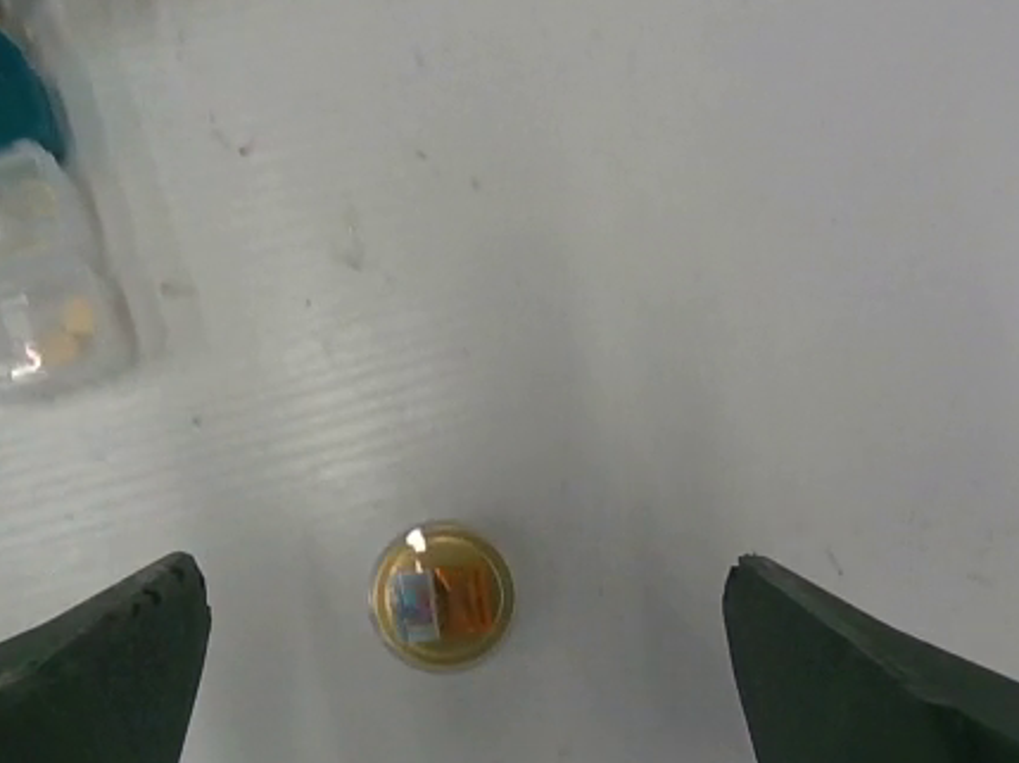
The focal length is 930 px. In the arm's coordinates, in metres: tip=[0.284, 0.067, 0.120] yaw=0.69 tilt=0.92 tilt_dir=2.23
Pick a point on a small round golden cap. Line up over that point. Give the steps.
Small round golden cap: pixel (442, 600)
Spot straight below the gripper: (453, 550)
Error right in the image: about -0.003 m
Error up in the image: about -0.013 m
Image right, in the arm's axes = (cos(yaw), sin(yaw)) = (cos(0.69), sin(0.69)) = (0.771, 0.637)
Image up, in the arm's axes = (-sin(yaw), cos(yaw)) = (-0.637, 0.771)
Move = error right * image right + error up * image up = -0.003 * (0.771, 0.637) + (-0.013) * (-0.637, 0.771) = (0.006, -0.012) m
New position = tip + move = (0.284, 0.067) + (0.006, -0.012) = (0.290, 0.055) m
Length of the move = sqrt(0.006^2 + (-0.012)^2) = 0.013 m
Already lined up (within 0.02 m)? 0.013 < 0.02, so yes
